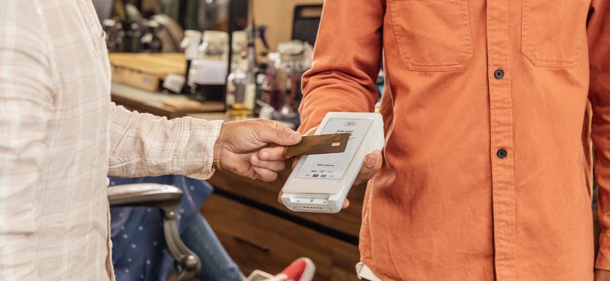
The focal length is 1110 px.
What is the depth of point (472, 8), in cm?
152.2
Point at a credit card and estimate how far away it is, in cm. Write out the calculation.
Location: (318, 145)
Opposite edges: (283, 151), (349, 139)
Size in pixels = √((349 - 283)² + (151 - 139)²) = 67 px
Physical size ≈ 8.9 cm
Depth = focal length · physical size / size in pixels = 1110 · 8.9 / 67 = 147.4 cm
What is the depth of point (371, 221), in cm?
159.7
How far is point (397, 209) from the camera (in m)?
1.563
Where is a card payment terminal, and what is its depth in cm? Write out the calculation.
Location: (333, 168)
Opposite edges: (294, 210), (375, 113)
Size in pixels = √((375 - 294)² + (210 - 113)²) = 126 px
Physical size ≈ 16.8 cm
Depth = focal length · physical size / size in pixels = 1110 · 16.8 / 126 = 148.0 cm
